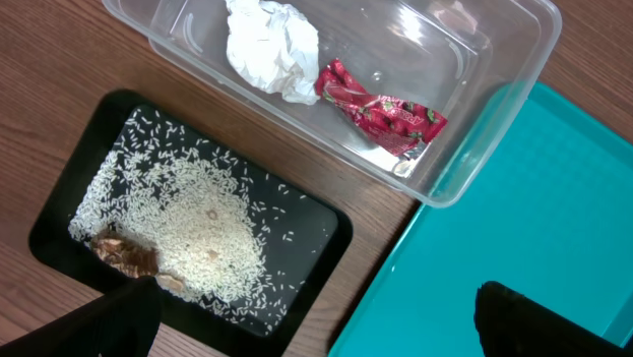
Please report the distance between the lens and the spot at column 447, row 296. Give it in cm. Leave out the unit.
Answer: 37.8
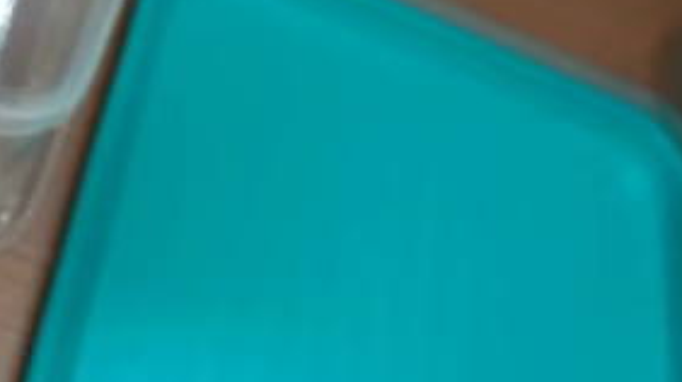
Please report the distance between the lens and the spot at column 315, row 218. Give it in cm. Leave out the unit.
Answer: 32.9
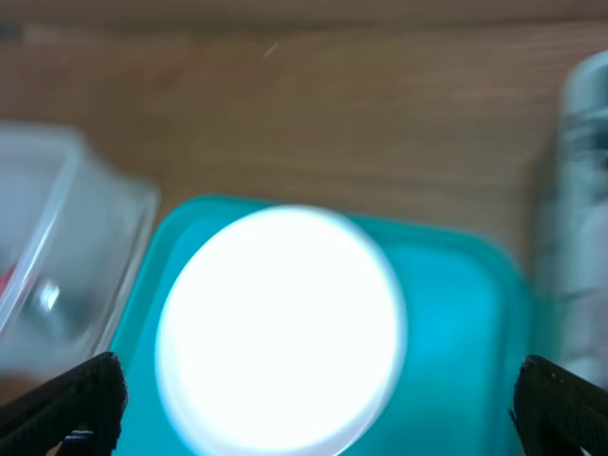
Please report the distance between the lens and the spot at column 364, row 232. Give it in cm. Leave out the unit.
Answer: 31.9
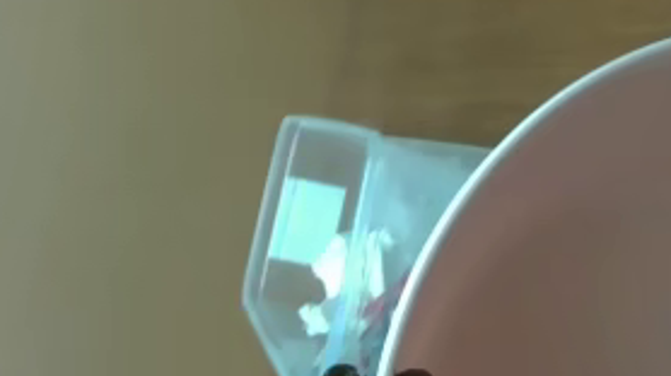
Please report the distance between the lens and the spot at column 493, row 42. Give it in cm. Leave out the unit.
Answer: 57.1
